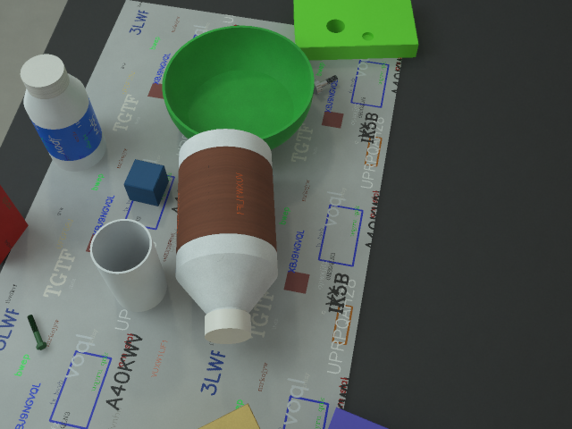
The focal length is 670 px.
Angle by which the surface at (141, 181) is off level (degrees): 0°
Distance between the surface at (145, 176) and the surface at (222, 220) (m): 0.101 meters
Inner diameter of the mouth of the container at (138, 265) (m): 0.037 meters
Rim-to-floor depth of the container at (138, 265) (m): 0.061 meters
